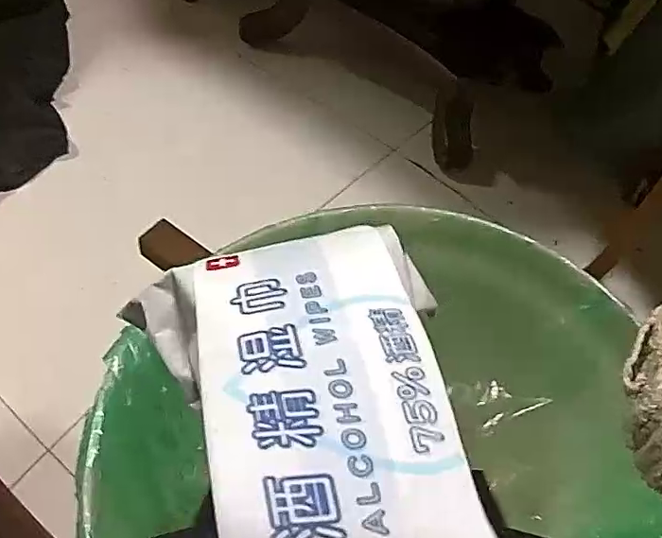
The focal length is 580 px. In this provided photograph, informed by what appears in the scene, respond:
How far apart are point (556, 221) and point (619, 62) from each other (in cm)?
52.0

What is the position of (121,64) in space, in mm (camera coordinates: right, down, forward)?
(-424, -424, 1083)

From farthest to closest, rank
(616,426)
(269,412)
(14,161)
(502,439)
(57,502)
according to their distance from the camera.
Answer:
(14,161)
(57,502)
(502,439)
(616,426)
(269,412)

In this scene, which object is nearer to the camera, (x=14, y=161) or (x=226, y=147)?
(x=14, y=161)

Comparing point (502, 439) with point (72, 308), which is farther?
point (72, 308)

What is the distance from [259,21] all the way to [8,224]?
2.222ft

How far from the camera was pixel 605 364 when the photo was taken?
0.246 metres

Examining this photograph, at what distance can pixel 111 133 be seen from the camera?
3.121 feet

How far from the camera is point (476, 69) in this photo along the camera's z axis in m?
0.974

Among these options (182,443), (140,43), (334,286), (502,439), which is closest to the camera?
(334,286)

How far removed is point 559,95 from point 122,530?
1.499m

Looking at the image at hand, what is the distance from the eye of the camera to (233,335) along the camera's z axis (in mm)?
123

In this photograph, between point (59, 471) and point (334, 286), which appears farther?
point (59, 471)

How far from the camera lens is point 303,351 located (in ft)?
0.388

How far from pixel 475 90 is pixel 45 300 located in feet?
2.531

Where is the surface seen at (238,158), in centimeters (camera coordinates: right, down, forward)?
(-15.7, -19.0, 97.3)

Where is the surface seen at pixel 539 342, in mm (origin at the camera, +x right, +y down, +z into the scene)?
(100, 34, 266)

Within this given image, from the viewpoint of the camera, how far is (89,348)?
27.72 inches

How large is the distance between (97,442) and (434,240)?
0.163 metres

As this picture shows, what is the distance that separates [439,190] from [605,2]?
0.934 meters

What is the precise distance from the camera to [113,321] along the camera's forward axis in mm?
735

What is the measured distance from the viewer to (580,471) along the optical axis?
10.10 inches

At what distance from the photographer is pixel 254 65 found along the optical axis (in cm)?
115.8
